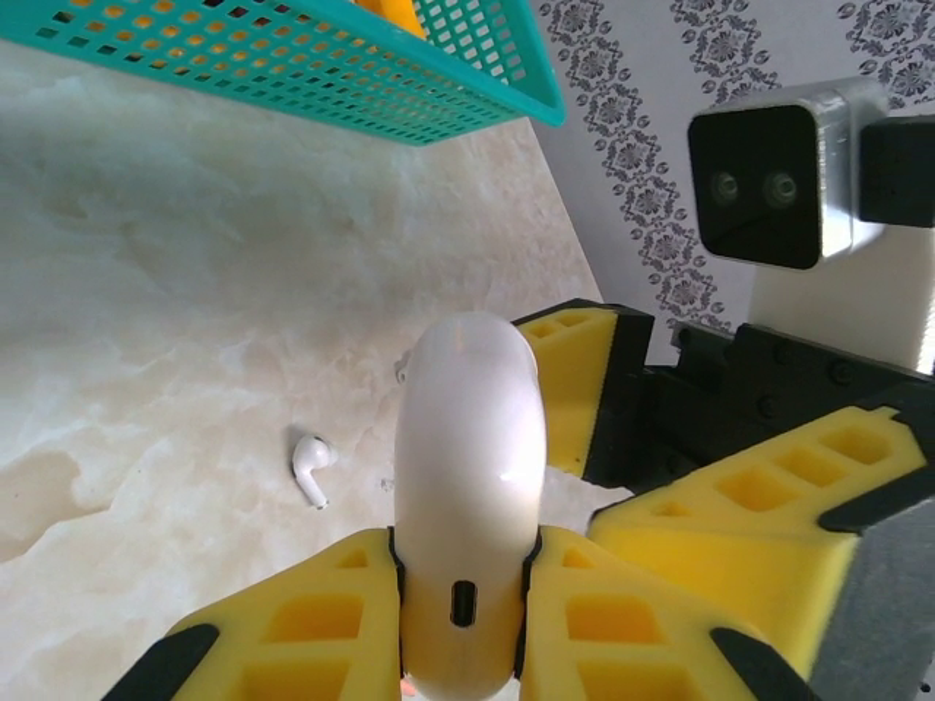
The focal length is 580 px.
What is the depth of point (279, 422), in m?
0.262
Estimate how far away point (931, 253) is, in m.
0.135
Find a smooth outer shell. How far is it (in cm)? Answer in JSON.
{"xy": [472, 419], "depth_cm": 7.3}
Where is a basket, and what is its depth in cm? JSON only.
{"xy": [329, 62], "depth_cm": 26.6}
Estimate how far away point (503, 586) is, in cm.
7.8
